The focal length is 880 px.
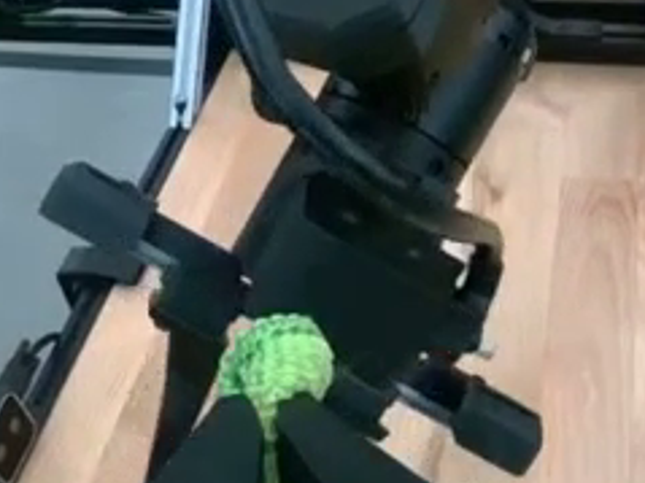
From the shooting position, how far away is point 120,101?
2.154 meters

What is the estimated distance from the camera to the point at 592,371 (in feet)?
1.718

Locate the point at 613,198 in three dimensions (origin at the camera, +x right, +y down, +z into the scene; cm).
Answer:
(18.7, -2.8, 61.7)

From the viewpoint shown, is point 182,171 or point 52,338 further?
point 182,171

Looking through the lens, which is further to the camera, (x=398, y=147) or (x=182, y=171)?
(x=182, y=171)

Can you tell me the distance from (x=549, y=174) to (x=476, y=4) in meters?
0.395

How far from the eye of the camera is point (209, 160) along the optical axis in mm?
674

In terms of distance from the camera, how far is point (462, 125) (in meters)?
0.292

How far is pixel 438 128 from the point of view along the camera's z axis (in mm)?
288

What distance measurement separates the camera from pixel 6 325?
166.0cm

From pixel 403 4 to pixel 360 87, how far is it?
0.051 meters

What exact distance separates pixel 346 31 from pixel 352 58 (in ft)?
0.049

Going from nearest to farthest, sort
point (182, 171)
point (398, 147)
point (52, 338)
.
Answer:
point (398, 147) → point (52, 338) → point (182, 171)

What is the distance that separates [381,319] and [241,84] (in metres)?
0.515

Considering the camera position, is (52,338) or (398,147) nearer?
(398,147)

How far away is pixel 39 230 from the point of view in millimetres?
1838

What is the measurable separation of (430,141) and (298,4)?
0.255ft

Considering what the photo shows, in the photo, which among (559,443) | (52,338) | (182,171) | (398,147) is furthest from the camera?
(182,171)

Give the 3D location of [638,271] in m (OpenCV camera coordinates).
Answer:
(0.188, 0.019, 0.572)

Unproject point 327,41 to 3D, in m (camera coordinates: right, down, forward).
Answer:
(0.000, -0.052, 0.232)

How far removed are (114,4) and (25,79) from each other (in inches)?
61.94

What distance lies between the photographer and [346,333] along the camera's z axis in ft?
0.850

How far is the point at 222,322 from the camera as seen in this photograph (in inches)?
10.92
